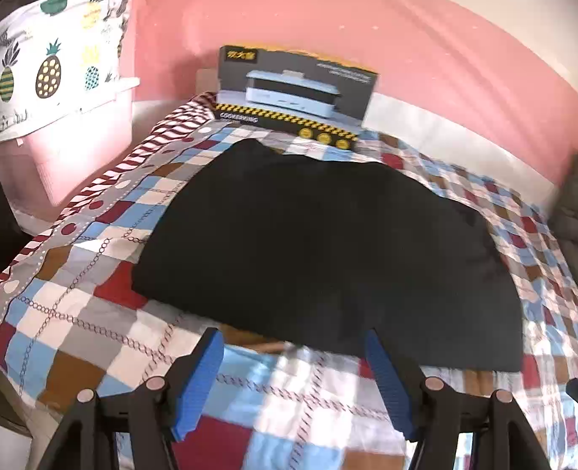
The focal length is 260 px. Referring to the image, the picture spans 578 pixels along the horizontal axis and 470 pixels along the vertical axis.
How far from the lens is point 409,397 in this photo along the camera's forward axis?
0.202ft

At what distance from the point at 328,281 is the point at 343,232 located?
0.215 feet

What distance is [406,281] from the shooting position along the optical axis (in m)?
0.259

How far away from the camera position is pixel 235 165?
378 mm

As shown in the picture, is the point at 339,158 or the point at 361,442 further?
the point at 339,158

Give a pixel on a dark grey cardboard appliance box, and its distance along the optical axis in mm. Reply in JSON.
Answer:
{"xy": [297, 90], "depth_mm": 621}

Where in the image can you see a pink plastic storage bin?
(77,141)

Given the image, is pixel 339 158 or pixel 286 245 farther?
pixel 339 158

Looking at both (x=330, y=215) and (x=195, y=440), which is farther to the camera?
(x=330, y=215)

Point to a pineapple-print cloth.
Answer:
(47, 56)

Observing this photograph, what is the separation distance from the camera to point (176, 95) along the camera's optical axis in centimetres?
89.7

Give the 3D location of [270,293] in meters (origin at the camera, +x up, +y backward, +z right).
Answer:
(-0.057, -0.246, -0.018)

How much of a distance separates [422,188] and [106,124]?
2.421 ft

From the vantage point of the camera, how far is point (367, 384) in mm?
231

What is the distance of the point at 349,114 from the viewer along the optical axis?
63.0 cm

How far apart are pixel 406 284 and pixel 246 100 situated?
25.80 inches

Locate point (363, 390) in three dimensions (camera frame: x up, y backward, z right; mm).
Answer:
(-159, -224, 78)

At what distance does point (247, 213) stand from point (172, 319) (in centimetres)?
14.6

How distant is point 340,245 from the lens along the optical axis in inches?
11.03

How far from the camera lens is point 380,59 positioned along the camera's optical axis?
26.57 inches
